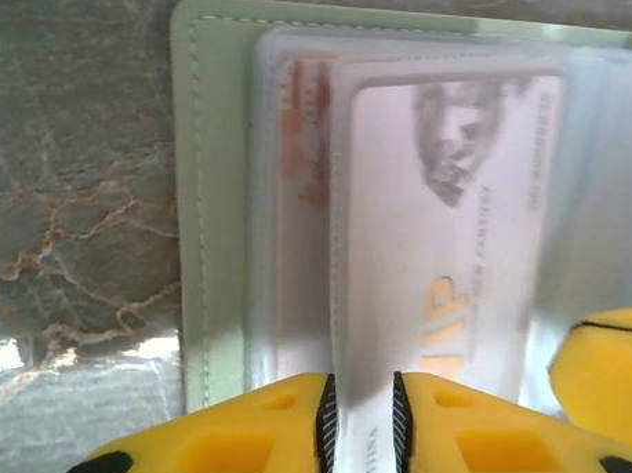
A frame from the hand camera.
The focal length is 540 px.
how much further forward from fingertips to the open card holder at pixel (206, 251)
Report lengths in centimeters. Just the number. 1.9
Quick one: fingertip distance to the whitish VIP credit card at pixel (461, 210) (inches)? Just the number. 1.5
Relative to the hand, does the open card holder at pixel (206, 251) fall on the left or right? left
